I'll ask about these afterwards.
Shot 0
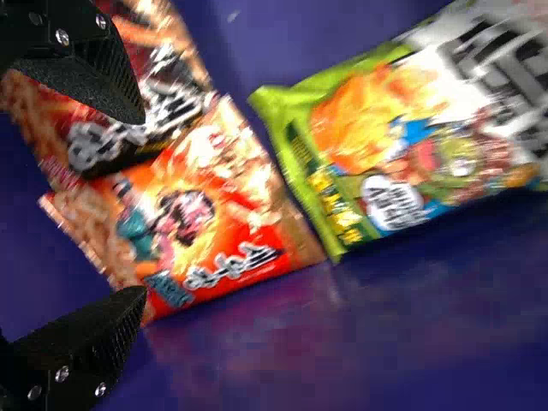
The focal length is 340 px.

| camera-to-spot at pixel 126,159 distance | 31.3 cm |
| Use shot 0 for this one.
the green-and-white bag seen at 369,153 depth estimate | 25.4 cm |
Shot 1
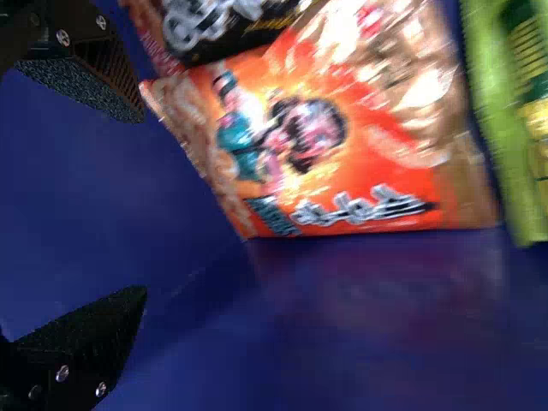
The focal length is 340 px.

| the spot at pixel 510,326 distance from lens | 14.6 cm |
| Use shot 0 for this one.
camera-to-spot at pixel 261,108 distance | 29.7 cm |
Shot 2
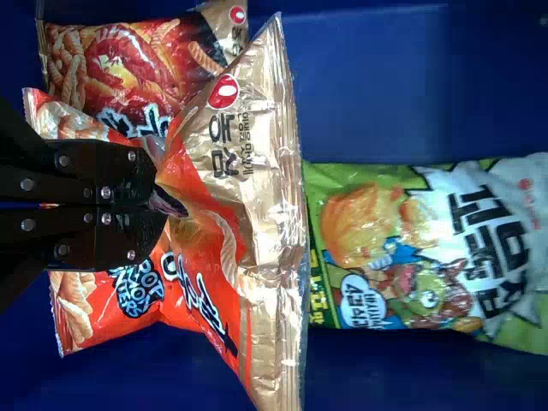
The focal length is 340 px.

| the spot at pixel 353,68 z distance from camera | 21.2 cm |
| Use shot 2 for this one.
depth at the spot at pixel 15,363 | 19.1 cm |
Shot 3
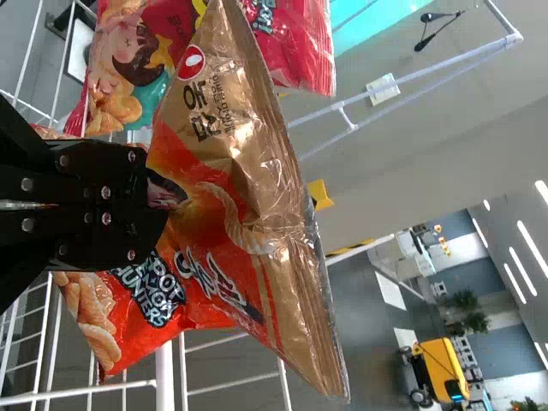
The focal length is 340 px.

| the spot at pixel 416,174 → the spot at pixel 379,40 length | 66.4 cm |
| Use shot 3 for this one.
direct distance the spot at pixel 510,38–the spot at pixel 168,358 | 123.5 cm |
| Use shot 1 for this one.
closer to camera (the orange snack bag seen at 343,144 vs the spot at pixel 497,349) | the spot at pixel 497,349 |
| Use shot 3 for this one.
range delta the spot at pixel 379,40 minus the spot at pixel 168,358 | 129.5 cm |
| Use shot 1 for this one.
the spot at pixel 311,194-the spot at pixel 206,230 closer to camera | the spot at pixel 311,194 |
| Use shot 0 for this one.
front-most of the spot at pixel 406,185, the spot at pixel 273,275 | the spot at pixel 406,185 |
